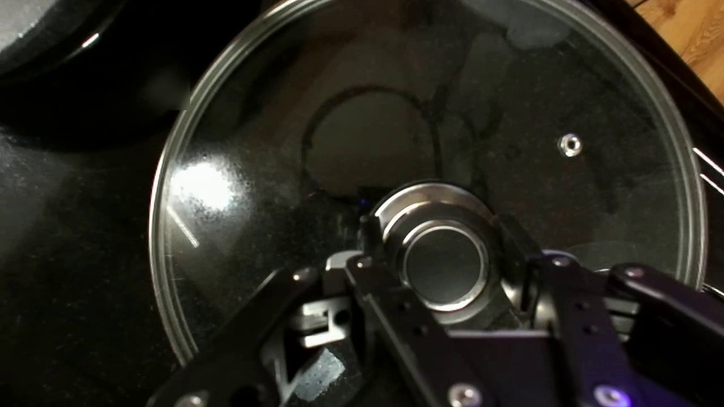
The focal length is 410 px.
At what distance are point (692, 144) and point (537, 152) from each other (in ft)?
0.246

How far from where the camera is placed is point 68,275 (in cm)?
21.8

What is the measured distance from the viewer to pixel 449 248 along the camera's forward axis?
0.531ft

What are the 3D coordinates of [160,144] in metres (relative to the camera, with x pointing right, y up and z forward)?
(-0.105, 0.031, 0.215)

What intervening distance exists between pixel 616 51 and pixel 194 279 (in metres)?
0.242

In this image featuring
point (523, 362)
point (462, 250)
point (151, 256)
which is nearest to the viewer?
point (523, 362)

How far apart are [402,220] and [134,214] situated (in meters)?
0.144

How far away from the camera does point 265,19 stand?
0.201 m

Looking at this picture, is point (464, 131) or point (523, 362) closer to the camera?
point (523, 362)

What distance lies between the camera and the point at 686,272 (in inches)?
8.44

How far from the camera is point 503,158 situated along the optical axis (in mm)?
221

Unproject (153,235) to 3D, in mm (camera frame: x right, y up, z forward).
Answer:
(-105, -15, 207)

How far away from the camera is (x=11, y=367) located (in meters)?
0.220

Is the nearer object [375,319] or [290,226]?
[375,319]

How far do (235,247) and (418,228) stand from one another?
10.3 cm

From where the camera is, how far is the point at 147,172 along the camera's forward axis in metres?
0.215

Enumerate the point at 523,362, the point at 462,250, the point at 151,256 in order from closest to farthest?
the point at 523,362 < the point at 462,250 < the point at 151,256

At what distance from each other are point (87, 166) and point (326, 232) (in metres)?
0.127

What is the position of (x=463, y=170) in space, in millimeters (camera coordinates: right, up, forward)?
(53, 18, 221)

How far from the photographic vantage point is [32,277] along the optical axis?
0.713 ft

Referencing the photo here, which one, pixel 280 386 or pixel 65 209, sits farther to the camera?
pixel 65 209

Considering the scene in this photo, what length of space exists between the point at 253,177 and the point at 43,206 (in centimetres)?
11.0

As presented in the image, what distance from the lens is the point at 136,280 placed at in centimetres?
21.9
